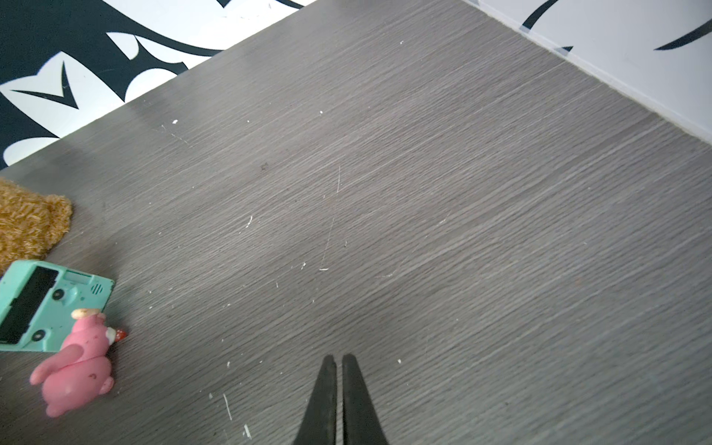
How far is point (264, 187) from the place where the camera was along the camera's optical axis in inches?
9.99

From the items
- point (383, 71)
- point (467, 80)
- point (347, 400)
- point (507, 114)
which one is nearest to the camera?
point (347, 400)

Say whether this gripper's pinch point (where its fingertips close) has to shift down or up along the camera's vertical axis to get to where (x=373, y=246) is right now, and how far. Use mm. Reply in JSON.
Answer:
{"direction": "up", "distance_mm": 34}

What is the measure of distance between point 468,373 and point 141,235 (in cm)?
31.7

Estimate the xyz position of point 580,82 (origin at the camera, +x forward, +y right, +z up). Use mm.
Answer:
(224, 216, 120)

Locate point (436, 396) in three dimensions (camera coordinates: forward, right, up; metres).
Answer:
(0.150, 0.058, -0.097)

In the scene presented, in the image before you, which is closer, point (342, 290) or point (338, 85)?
point (342, 290)

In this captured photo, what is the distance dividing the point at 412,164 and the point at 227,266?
18.7 cm

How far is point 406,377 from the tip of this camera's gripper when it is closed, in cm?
8.6

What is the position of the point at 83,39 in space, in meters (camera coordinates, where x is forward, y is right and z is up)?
(0.354, -0.363, 0.248)

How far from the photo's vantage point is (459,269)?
0.178 metres

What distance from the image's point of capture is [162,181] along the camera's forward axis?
293mm

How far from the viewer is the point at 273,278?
20.8 centimetres

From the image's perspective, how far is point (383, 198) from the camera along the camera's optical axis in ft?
0.712

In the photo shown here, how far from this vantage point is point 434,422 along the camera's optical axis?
145mm

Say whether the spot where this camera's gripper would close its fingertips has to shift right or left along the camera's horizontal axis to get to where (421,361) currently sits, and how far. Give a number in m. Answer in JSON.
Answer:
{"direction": "right", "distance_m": 0.053}

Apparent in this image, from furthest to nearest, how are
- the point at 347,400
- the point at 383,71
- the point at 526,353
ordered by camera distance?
the point at 383,71 → the point at 526,353 → the point at 347,400

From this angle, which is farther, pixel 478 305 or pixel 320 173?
pixel 320 173

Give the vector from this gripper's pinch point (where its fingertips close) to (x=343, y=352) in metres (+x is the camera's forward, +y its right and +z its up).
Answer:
(0.077, 0.003, -0.032)

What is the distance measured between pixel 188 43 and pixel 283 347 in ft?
1.540

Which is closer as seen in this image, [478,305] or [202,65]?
[478,305]

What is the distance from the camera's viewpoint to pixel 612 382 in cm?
13.6

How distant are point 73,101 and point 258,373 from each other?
1.682ft

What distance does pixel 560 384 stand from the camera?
0.460 feet

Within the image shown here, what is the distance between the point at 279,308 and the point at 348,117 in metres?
0.195

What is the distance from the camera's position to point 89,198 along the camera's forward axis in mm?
311

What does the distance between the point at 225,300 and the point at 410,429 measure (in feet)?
0.525
